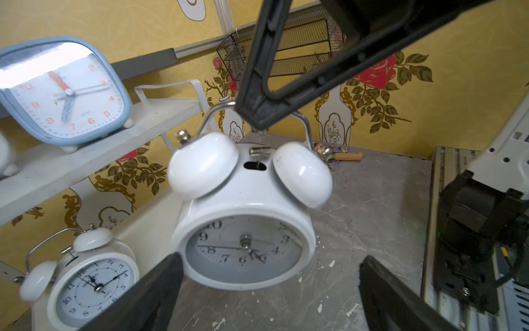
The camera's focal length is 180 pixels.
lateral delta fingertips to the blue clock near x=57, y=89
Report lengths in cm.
left by 20.9 cm
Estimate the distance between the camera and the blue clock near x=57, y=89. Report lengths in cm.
approx. 18.4 cm
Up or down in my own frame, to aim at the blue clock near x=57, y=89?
up
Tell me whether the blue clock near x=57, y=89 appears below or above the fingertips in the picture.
above
